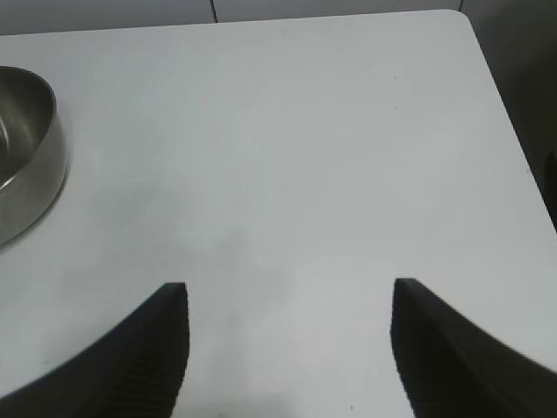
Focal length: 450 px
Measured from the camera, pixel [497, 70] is 701 millimetres away.
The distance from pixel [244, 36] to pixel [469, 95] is 307 millimetres.
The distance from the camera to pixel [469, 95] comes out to 525 millimetres.
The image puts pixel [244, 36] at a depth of 622 millimetres.
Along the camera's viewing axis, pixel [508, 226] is 411 millimetres out.
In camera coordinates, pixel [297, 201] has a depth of 438 millimetres.
